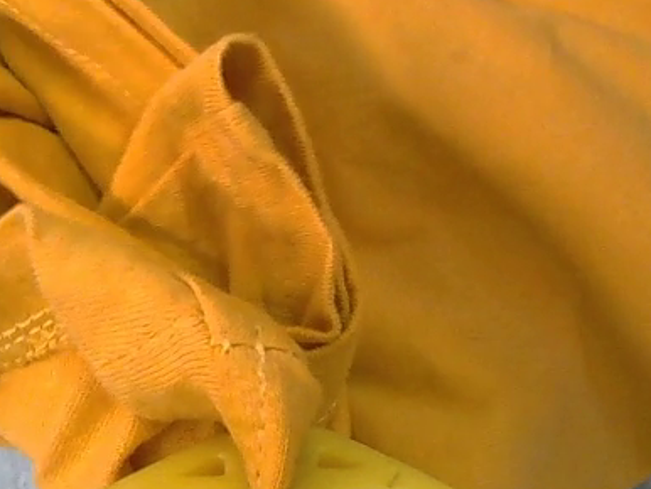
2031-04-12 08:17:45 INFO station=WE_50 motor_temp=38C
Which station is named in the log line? The station in the log line is WE_50.
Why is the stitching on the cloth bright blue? It isn't blue; it's pale yellow.
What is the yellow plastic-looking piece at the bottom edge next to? It is next to the bunched-up orange fabric.
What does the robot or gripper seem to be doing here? It seems to be handling a piece of clothing or cloth, perhaps to pick it up or fold it.
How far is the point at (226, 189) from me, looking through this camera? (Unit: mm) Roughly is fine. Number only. 98
